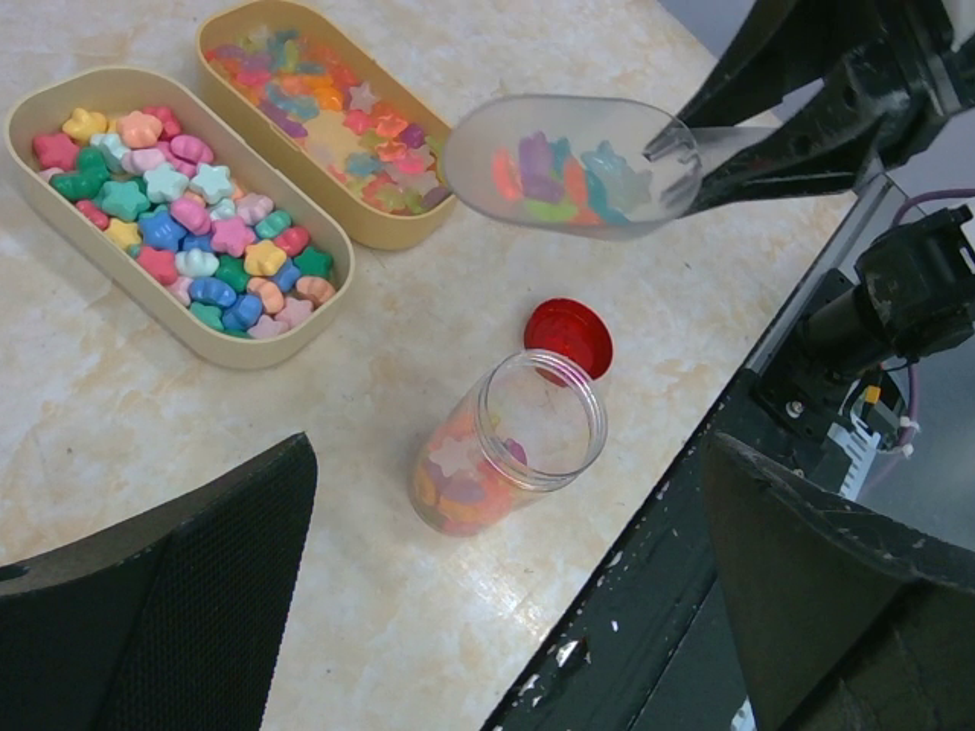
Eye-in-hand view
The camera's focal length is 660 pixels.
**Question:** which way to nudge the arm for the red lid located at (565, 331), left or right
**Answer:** Right

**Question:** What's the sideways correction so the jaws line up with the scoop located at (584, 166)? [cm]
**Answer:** Right by 3 cm

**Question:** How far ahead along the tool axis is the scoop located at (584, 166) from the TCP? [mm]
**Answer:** 144 mm

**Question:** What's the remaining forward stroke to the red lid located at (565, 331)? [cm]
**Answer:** 24 cm

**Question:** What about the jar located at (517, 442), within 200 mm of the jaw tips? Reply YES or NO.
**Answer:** YES

